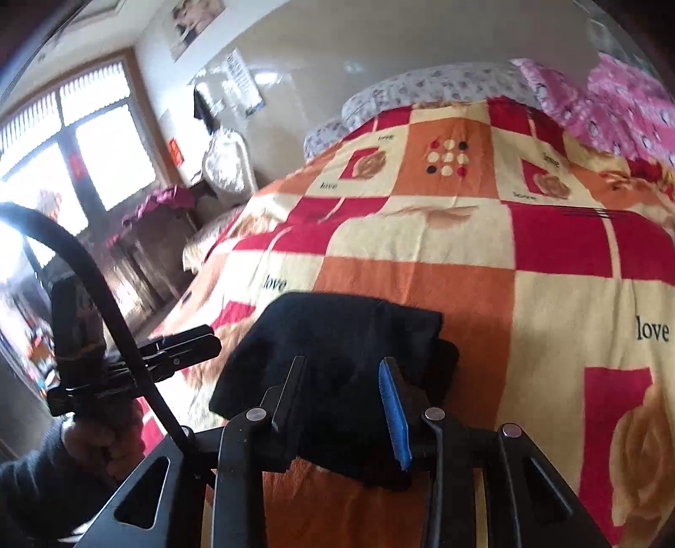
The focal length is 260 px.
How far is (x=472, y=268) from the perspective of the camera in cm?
25.4

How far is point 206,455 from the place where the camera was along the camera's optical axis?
60mm

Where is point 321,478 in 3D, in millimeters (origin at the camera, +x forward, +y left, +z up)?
(168, 14, -139)

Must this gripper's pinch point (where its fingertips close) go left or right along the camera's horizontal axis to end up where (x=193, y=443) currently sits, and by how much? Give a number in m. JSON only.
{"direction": "left", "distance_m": 0.046}

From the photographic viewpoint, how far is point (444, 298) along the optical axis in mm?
257

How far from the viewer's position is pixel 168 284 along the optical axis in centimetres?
150.0

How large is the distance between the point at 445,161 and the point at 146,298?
2660 mm

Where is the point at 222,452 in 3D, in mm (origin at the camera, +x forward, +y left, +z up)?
(59, 33, -43)

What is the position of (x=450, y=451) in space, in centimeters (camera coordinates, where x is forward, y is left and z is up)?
(5.9, -3.1, -4.2)

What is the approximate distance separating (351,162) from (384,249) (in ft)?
1.796

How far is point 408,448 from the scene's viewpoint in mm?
66

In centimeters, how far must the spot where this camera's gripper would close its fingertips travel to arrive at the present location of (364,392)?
6.0

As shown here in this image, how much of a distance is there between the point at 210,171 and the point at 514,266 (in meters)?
1.868

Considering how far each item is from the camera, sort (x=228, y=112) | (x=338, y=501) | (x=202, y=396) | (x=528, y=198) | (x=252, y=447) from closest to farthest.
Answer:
(x=252, y=447) < (x=338, y=501) < (x=202, y=396) < (x=528, y=198) < (x=228, y=112)

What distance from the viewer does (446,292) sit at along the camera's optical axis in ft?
0.850

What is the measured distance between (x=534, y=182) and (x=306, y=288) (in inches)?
23.45

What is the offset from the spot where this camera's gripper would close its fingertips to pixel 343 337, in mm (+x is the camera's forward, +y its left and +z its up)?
(82, -2, 6)

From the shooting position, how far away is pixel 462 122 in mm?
562

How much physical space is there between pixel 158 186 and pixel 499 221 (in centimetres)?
275.9

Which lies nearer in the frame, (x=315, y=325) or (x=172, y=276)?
(x=315, y=325)

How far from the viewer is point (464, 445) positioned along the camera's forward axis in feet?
0.200

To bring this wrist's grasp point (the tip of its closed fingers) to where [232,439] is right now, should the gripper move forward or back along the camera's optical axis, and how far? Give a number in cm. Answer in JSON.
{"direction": "back", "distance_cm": 6.5}

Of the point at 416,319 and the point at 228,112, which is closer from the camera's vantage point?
the point at 416,319

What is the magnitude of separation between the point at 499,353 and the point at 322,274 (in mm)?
244

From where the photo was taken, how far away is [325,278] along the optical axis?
1.146 feet

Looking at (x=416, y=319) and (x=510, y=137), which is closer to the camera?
(x=416, y=319)

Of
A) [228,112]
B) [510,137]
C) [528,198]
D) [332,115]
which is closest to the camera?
[528,198]
